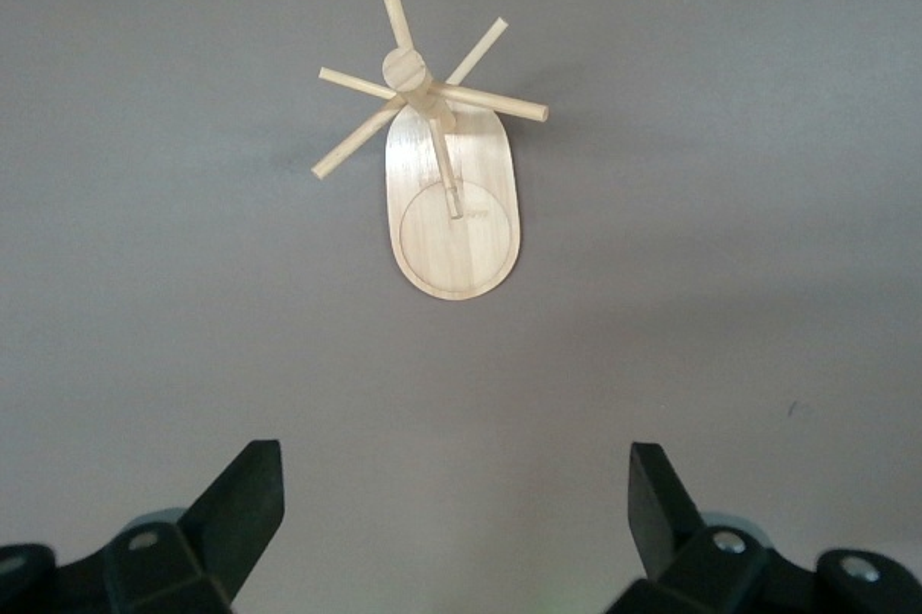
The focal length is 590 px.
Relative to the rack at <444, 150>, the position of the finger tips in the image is lower.
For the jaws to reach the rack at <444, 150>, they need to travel 1.1 inches to the left, 4.6 inches up and 12.3 inches forward.
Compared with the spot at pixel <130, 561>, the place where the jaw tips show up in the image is higher.
